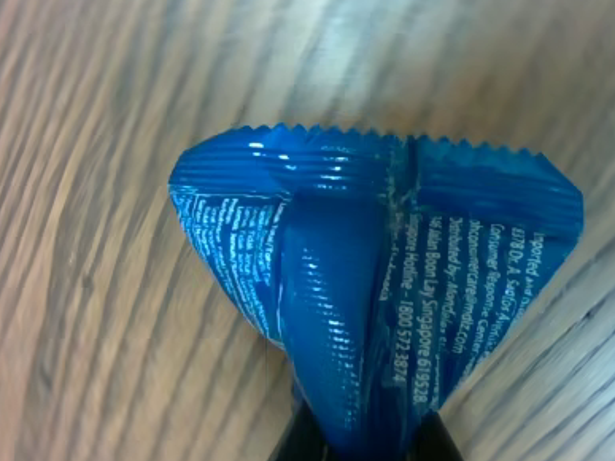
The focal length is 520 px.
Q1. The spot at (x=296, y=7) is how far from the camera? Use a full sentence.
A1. The z-distance from the camera to the spot at (x=296, y=7) is 12.7cm.

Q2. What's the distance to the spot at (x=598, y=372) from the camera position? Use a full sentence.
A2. Relative to the camera, the spot at (x=598, y=372) sits at a depth of 13.5cm.

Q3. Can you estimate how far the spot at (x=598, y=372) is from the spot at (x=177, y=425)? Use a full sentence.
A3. Measured point to point, the spot at (x=177, y=425) and the spot at (x=598, y=372) are 12.9cm apart.

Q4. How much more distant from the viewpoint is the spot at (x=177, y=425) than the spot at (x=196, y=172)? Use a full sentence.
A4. Depth-wise, the spot at (x=177, y=425) exceeds the spot at (x=196, y=172) by 8.0cm.

